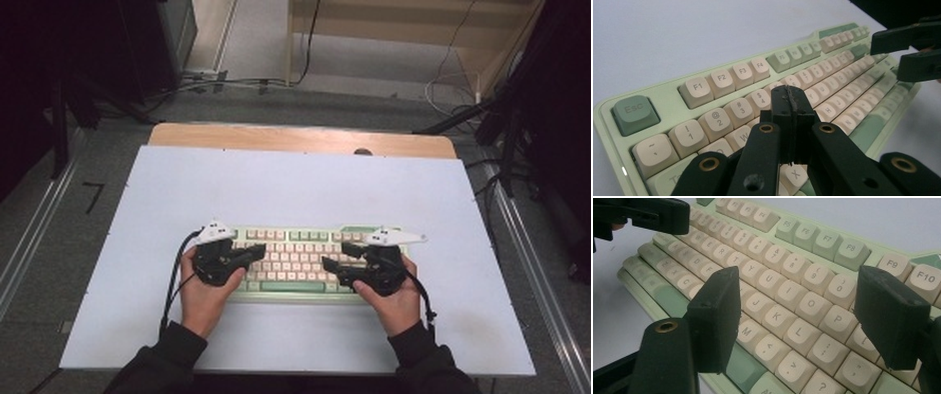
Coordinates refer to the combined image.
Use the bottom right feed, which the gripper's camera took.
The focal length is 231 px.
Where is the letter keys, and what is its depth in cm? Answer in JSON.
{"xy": [798, 309], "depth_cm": 14.6}
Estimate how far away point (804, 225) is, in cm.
17.4
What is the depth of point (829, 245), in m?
0.16
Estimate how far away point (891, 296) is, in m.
0.08
